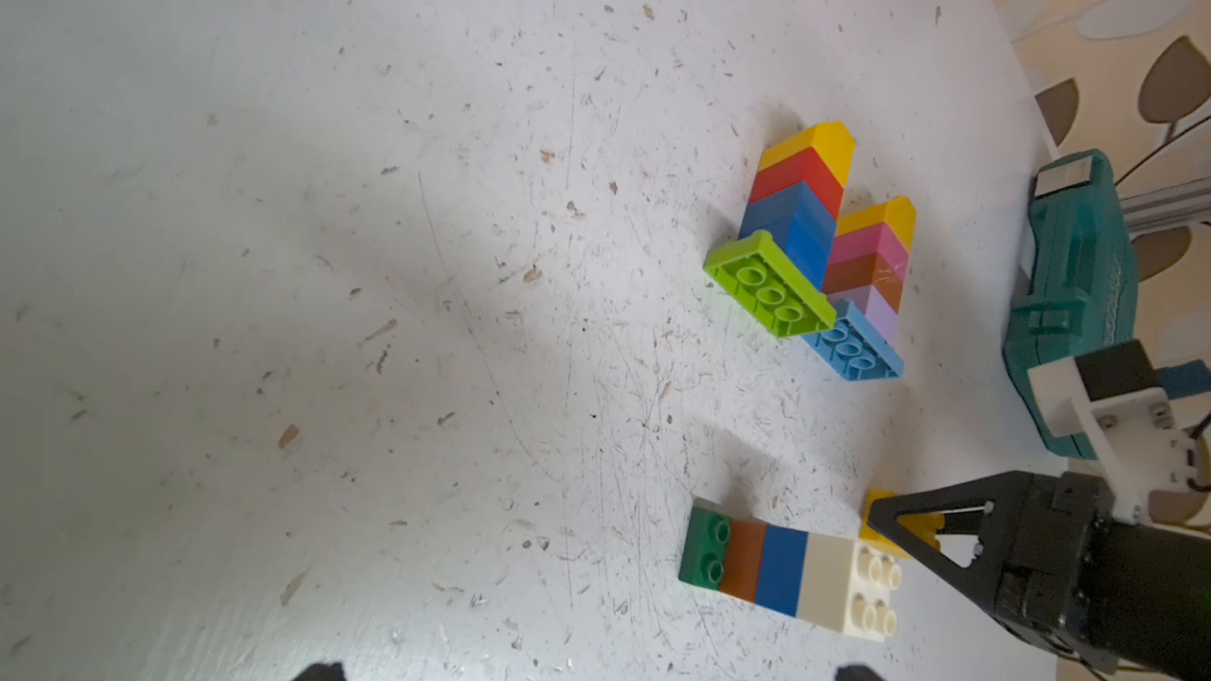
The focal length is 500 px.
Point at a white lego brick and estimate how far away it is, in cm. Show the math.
Pixel: (848, 572)
Opposite edges: (801, 581), (891, 594)
Apparent size = sqrt((891 - 801)^2 + (594 - 581)^2) = 91 px
Real size ≈ 3.6 cm
Depth = focal length * real size / apparent size = 500 * 3.6 / 91 = 19.8 cm
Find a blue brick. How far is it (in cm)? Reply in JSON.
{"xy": [783, 550], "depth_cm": 20.2}
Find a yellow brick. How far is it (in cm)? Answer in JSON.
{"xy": [828, 137], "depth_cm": 24.4}
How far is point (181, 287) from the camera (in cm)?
12.6
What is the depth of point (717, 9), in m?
0.25
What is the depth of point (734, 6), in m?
0.25
